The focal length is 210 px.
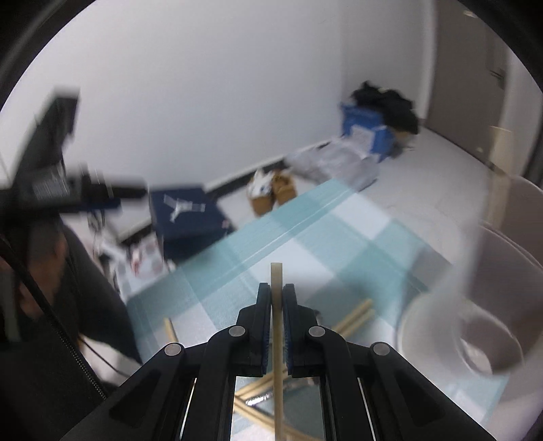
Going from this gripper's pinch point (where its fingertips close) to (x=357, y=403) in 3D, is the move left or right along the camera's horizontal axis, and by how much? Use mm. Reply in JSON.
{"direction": "right", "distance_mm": 22}

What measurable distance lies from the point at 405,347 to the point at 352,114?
1.25 metres

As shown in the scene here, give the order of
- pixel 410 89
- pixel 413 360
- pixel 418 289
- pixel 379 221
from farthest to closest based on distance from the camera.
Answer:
pixel 410 89, pixel 379 221, pixel 418 289, pixel 413 360

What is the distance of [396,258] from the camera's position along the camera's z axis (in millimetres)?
234

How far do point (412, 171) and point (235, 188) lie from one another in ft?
3.60

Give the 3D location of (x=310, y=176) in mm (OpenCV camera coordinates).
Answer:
(161, -284, 979)

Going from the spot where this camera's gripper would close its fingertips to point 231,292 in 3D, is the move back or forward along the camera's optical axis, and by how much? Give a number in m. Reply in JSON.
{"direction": "forward", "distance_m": 0.098}

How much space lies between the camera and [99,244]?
0.67m

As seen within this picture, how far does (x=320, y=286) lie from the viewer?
22.5 centimetres

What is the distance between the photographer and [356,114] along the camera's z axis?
101.2 centimetres

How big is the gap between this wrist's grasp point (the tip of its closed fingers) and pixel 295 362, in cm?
6.5

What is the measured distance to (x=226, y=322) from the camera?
8.06 inches

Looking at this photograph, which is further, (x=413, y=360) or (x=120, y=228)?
(x=120, y=228)

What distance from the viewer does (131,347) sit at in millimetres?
174

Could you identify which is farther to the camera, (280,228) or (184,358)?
(280,228)

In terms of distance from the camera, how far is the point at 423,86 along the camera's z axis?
138.4 cm

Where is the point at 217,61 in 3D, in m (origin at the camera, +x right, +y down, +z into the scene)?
(-0.233, -0.677, 0.577)

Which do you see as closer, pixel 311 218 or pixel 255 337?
pixel 255 337

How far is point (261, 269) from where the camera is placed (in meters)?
0.24

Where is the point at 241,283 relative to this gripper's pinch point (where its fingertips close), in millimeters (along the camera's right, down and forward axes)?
(-43, 18, 105)

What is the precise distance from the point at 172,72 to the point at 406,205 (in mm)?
1183

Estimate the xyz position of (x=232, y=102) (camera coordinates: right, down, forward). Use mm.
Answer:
(-187, -560, 738)

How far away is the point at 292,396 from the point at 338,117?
1.35 m

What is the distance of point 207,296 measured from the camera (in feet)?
0.74

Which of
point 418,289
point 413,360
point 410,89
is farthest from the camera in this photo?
point 410,89

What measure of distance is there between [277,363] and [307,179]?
40.04 inches

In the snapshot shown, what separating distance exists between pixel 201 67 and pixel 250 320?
870mm
